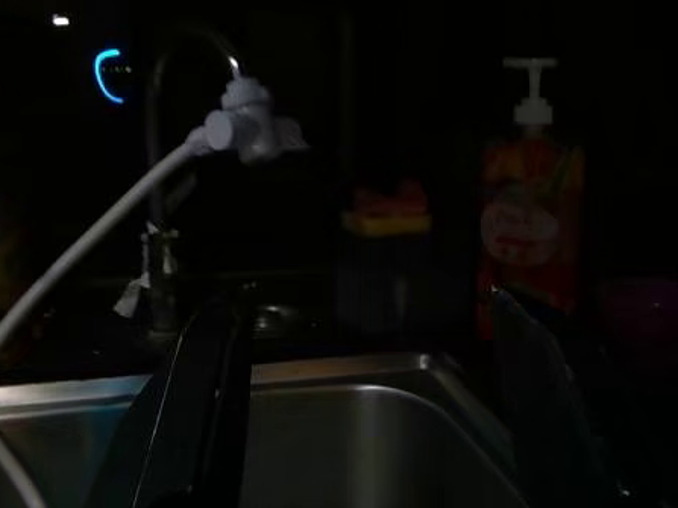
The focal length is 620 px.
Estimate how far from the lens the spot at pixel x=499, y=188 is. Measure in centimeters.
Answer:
Maybe 57.6cm.
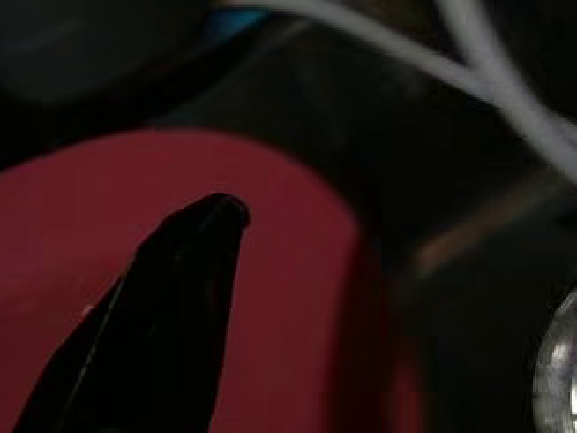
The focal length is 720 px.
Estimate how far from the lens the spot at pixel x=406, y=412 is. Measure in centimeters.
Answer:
Maybe 14.0cm.
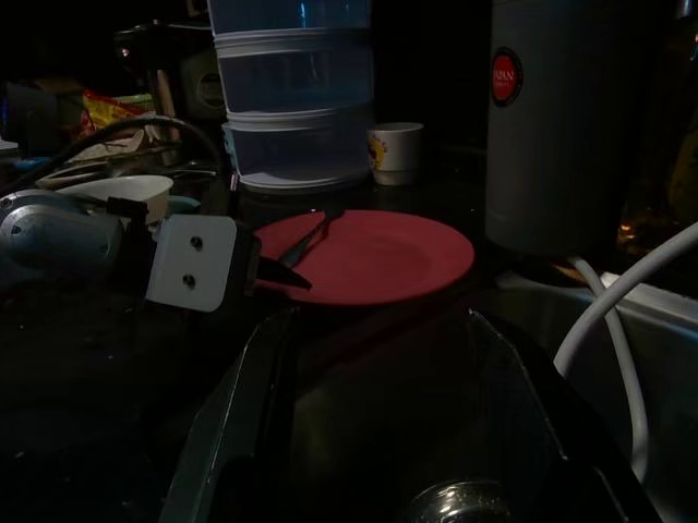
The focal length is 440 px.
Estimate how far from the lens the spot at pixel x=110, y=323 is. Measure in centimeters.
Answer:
Maybe 36.2cm.
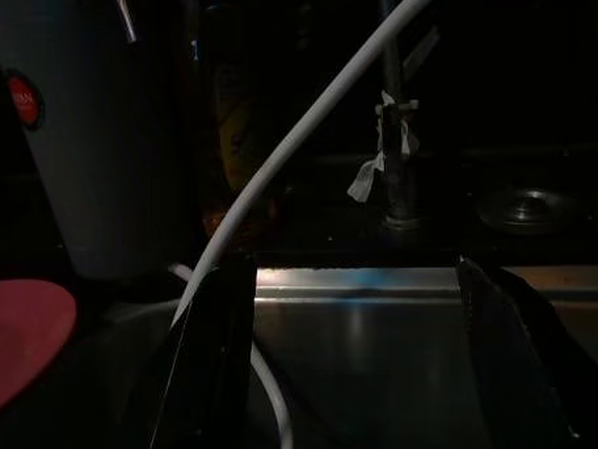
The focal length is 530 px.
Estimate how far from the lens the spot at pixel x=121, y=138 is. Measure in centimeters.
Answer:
Maybe 40.9cm.
